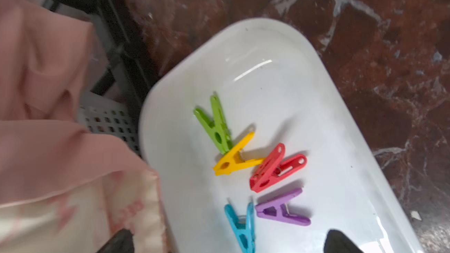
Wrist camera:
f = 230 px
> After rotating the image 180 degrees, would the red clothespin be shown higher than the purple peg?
no
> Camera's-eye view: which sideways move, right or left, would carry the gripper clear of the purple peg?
left
